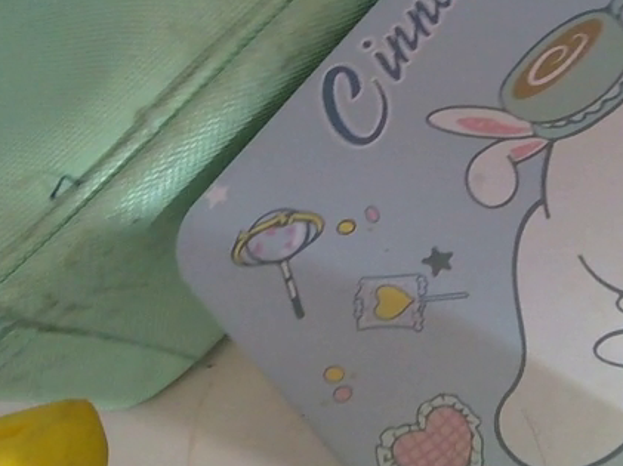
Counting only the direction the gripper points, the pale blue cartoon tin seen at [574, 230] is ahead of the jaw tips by 28 mm.
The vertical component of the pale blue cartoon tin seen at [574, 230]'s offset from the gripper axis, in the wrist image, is 22 mm up.
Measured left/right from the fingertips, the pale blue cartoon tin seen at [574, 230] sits 34 mm right.
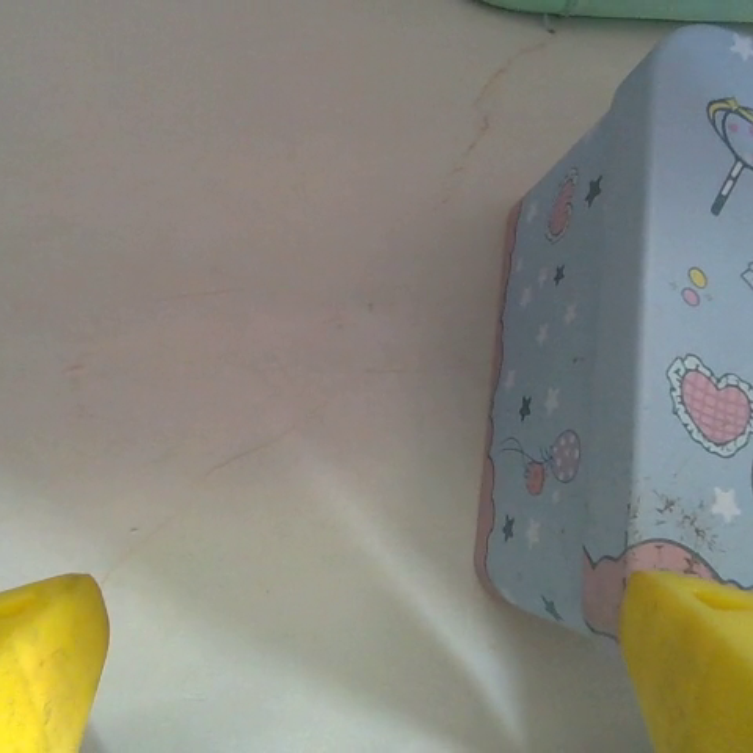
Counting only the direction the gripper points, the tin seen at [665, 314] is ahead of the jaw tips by 37 mm.
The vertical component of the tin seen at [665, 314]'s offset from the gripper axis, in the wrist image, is 34 mm up.
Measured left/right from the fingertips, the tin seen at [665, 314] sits 55 mm right.
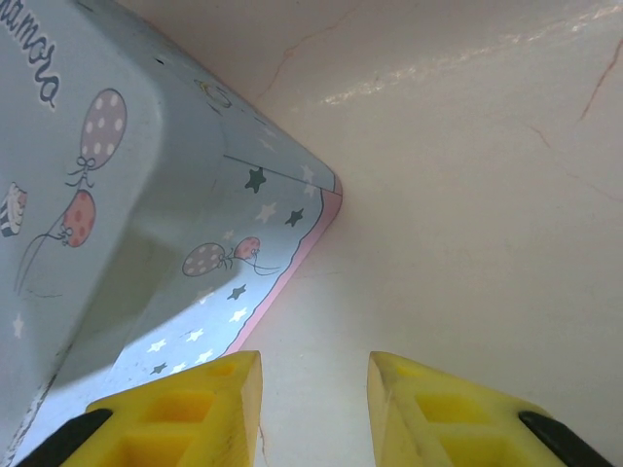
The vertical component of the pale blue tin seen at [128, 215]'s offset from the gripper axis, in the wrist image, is 43 mm up.
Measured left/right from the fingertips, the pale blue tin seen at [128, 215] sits 36 mm left.
